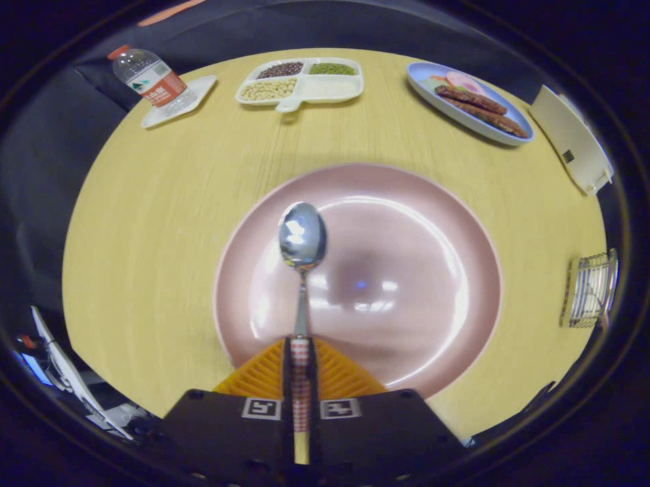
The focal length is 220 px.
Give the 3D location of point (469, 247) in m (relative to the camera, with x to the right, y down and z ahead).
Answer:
(0.114, 0.003, 0.143)

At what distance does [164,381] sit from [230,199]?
24.1cm

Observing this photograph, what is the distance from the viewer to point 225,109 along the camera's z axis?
21.3 cm

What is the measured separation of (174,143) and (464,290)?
36.6cm

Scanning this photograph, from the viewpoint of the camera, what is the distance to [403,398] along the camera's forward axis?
6.0cm

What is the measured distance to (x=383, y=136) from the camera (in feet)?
0.626

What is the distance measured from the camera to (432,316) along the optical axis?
144 millimetres

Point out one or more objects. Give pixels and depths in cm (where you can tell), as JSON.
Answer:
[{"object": "table", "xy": [146, 222], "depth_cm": 17.7}, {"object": "spoon", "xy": [302, 239], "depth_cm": 15.2}, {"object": "pink plate", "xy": [438, 222], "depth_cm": 15.3}, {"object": "wire holder", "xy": [590, 291]}]

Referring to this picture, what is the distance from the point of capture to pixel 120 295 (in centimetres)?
15.8

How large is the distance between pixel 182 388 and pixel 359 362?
0.606ft

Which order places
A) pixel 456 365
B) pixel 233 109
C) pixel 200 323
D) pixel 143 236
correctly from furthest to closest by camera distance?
pixel 233 109 → pixel 143 236 → pixel 200 323 → pixel 456 365

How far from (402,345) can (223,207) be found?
0.201 m

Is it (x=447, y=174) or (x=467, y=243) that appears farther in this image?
(x=447, y=174)

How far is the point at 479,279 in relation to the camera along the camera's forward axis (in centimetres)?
13.7

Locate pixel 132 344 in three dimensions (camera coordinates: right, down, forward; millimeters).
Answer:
(-216, 134, 145)

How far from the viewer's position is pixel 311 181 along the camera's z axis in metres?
0.152

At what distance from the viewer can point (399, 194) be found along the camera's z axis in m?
0.157

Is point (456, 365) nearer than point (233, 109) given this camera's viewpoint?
Yes
